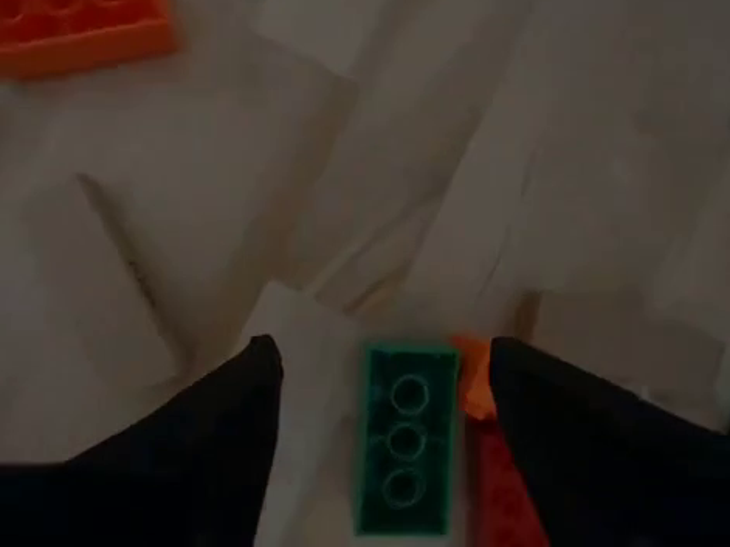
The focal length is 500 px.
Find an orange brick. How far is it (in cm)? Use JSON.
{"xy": [475, 381], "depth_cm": 16.4}
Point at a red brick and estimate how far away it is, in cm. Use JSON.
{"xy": [496, 493], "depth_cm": 17.2}
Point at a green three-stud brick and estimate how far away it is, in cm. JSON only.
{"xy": [406, 439], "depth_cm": 17.2}
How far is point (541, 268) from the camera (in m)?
0.195
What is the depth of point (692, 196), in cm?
20.0
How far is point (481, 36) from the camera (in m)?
0.192
